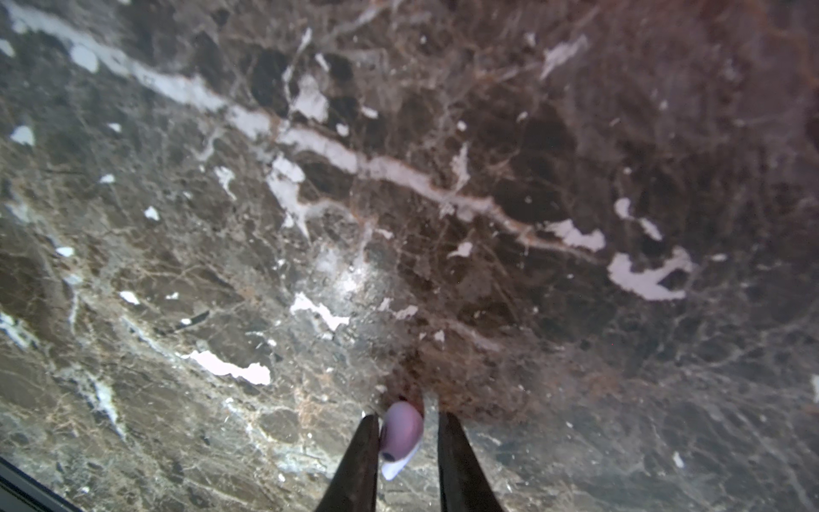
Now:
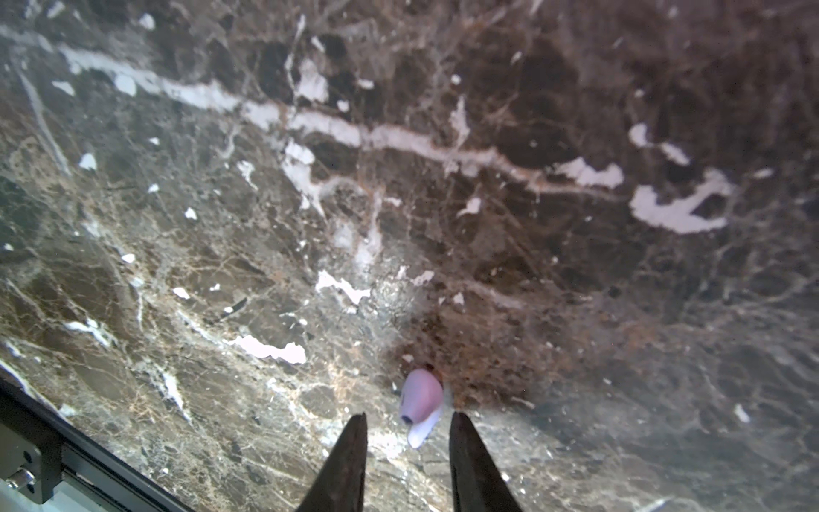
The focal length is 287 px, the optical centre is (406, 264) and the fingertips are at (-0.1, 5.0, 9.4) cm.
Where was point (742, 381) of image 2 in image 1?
[681, 432]
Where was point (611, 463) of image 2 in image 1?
[564, 498]
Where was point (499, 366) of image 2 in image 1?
[471, 403]
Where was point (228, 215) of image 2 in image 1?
[198, 221]
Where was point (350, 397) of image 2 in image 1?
[315, 423]
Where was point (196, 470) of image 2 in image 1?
[125, 490]
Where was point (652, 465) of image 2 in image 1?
[599, 501]
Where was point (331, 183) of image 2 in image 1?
[320, 205]
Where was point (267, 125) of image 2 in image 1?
[254, 134]
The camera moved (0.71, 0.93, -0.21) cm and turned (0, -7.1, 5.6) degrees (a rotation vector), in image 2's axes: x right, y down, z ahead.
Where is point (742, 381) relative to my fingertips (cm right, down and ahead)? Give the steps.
In image 1: (681, 432)
Lens distortion: small, but non-square pixels can throw off triangulation
Estimated depth ~ 7.9 cm
Right of the camera ~ 9.3 cm
Down from the camera ~ 3.0 cm
From the fingertips = (right, down, depth) - fingertips = (9.3, 3.0, 7.9) - (-0.1, 5.0, 9.4) = (9.4, -2.0, -1.5) cm
Would closing now pinch that exact spot? no
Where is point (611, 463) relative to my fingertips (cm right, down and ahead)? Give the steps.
In image 1: (564, 498)
Lens distortion: small, but non-square pixels can throw off triangulation
Estimated depth ~ 9.6 cm
Right of the camera ~ 6.9 cm
Down from the camera ~ 6.2 cm
From the fingertips = (right, down, depth) - fingertips = (6.9, 6.2, 9.6) - (-0.1, 5.0, 9.4) = (7.0, 1.2, 0.2) cm
Would closing now pinch that exact spot? no
